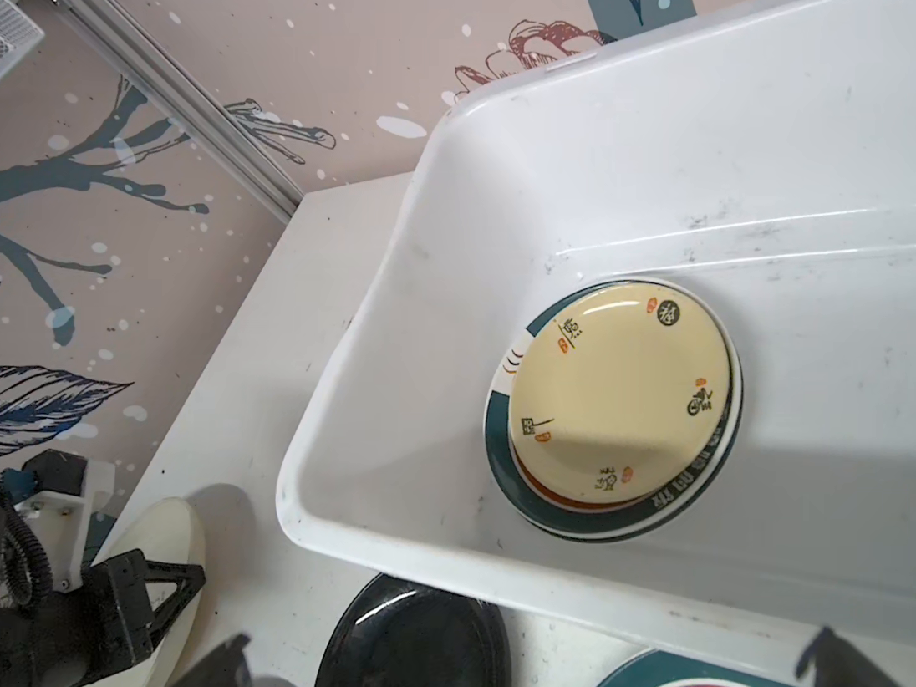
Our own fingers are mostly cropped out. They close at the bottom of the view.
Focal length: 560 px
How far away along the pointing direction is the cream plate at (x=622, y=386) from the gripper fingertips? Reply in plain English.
Depth-wise, along the approach, the cream plate at (x=622, y=386) lies in front of the fingers by 26.8 cm.
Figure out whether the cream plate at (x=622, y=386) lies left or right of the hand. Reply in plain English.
To grasp the cream plate at (x=622, y=386), the jaws have to slide right.
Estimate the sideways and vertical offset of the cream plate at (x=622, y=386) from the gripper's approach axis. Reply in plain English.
In the gripper's own frame, pointing the fingers straight at the cream plate at (x=622, y=386) calls for a shift of 6.4 cm right and 10.8 cm down.
